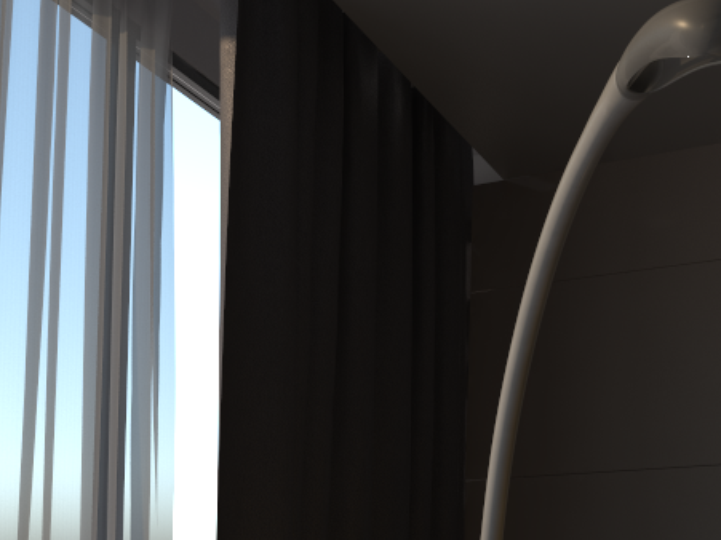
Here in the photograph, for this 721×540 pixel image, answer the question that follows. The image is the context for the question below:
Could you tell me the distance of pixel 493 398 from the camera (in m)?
5.07

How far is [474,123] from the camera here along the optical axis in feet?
15.2

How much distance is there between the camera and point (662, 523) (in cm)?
460

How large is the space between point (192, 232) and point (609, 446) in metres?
1.62

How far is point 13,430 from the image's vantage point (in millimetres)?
3122

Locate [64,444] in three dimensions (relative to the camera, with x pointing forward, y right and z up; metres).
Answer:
(3.35, -0.67, -0.41)

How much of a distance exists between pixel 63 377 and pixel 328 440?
0.77 m

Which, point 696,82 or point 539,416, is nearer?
point 696,82

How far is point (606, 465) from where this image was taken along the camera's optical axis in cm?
476

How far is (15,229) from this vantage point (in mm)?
3231

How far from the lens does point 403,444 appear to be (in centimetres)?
433

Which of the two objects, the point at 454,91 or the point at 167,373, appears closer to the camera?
the point at 167,373

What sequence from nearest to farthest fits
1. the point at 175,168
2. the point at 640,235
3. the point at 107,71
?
the point at 107,71, the point at 175,168, the point at 640,235

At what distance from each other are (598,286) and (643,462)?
2.13 feet

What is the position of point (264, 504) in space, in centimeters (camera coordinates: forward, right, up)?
(339, -23, -56)

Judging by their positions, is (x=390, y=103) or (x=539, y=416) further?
(x=539, y=416)

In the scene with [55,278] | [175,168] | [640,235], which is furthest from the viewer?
[640,235]

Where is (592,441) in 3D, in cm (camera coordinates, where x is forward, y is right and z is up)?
(481, 80, -60)

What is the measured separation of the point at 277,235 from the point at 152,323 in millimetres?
394

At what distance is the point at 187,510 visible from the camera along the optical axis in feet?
13.1

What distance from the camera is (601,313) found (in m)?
4.88

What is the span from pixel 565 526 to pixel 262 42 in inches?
81.5

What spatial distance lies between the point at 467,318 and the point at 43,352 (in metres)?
2.20
